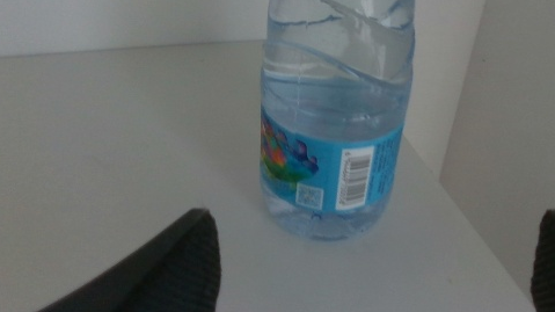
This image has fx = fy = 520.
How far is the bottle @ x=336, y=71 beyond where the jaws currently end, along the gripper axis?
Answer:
about 3.5 inches
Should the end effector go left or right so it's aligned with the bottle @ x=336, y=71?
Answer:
left
